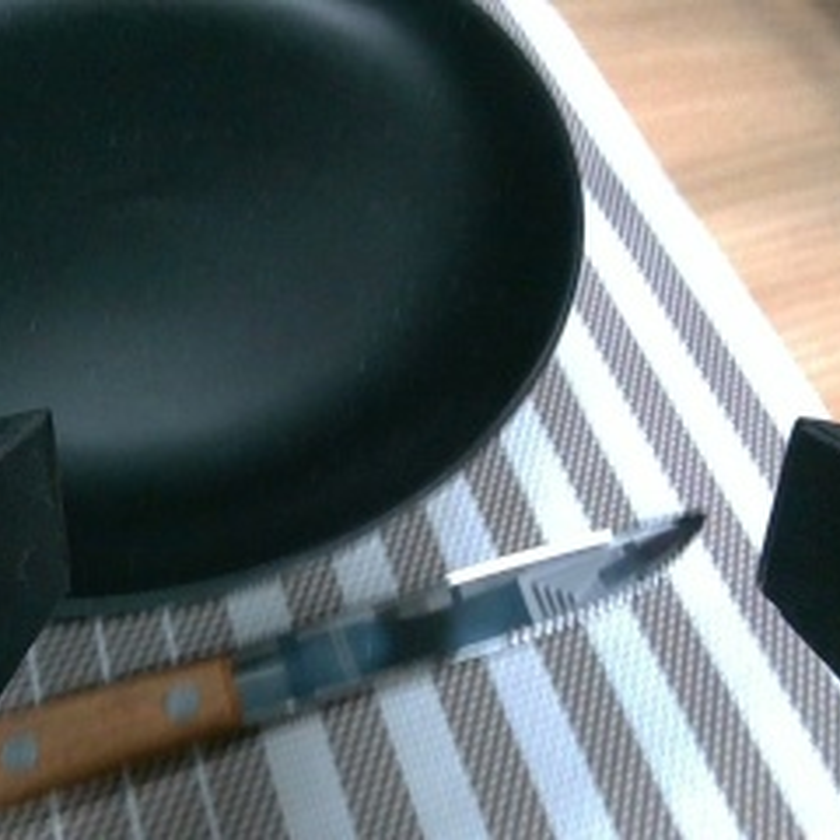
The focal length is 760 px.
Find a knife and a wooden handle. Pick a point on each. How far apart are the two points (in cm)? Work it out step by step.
Knife: pixel (509, 600), depth ~ 15.3 cm
Wooden handle: pixel (61, 743), depth ~ 12.6 cm
Offset across the image ~ 8.3 cm
Depth offset = 15.3 - 12.6 = 2.7 cm
Total distance = sqrt(offset across the image**2 + depth offset**2) = sqrt(8.3**2 + 2.7**2) = 8.7 cm
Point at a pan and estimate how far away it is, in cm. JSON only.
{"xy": [187, 218], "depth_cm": 18.6}
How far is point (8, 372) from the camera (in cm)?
16.3
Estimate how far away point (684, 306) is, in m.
0.196
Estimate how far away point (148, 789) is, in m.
0.133
